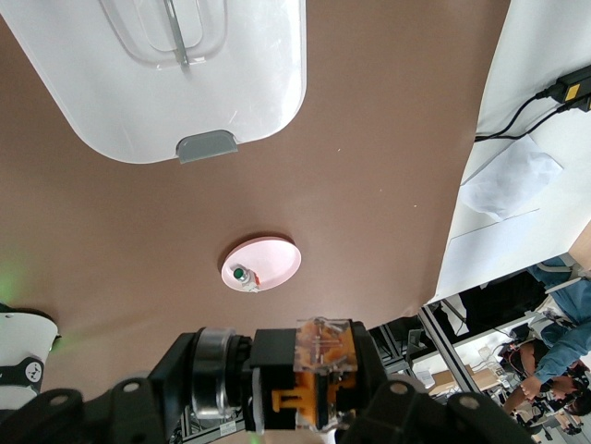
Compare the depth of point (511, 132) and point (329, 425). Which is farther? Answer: Point (511, 132).
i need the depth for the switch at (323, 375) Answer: 12.5 cm.
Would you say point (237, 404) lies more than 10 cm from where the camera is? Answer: Yes.
